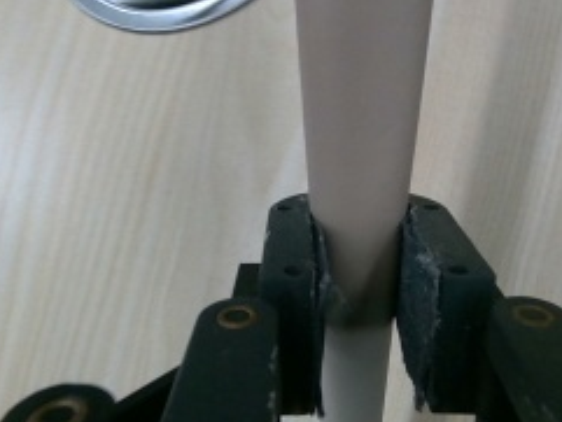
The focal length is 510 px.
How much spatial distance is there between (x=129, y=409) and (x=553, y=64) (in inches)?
7.58

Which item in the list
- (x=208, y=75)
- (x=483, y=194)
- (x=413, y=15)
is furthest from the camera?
(x=208, y=75)

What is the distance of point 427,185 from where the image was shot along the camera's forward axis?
0.20 meters

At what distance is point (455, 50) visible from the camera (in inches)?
7.83

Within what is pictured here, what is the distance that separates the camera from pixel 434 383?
7.8 cm

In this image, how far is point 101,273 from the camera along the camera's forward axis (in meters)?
0.24

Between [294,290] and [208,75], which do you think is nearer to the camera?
[294,290]

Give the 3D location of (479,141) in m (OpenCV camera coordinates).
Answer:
(0.077, -0.027, 0.191)

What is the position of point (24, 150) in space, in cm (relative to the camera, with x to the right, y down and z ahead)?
(-12.9, -3.1, 26.2)

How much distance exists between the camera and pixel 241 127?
228 mm

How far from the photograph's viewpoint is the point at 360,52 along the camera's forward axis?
6.9cm

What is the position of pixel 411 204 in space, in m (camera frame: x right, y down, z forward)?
(0.025, -0.001, 0.096)

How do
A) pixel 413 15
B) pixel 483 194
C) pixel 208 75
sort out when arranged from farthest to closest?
pixel 208 75
pixel 483 194
pixel 413 15

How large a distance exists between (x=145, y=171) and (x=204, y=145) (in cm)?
3.0

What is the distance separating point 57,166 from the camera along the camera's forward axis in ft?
0.83

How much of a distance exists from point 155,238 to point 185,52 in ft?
0.29

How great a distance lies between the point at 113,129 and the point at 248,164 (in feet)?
0.24

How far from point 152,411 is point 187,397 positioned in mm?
14

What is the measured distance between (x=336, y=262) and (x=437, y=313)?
23 millimetres

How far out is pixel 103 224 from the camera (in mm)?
240

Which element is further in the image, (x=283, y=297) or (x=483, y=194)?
(x=483, y=194)

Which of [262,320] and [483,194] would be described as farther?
[483,194]

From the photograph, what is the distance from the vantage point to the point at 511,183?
185 millimetres
